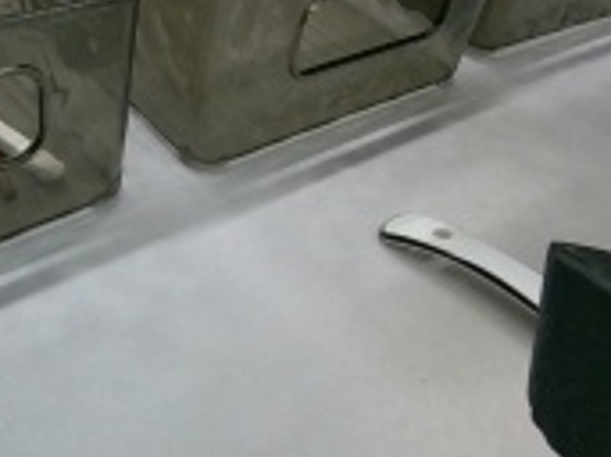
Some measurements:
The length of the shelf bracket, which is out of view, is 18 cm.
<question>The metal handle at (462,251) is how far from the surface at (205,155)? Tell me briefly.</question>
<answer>~9.3 cm</answer>
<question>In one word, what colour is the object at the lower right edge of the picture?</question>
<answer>Black</answer>
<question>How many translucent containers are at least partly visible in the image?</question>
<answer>There are three translucent containers at least partly visible.</answer>
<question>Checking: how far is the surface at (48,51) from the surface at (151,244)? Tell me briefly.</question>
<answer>That's roughly 7.3 cm.</answer>
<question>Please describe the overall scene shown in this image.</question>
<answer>The image shows a pale, smooth surface with smoky, translucent containers lined up along the top. On the right, a curved, shiny silver piece extends from behind a dark object at the edge of the frame. The picture is somewhat blurry.</answer>
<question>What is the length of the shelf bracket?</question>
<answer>The length of the shelf bracket is 18 cm.</answer>
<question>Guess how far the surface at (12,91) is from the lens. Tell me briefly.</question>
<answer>Approximately 28.1 cm.</answer>
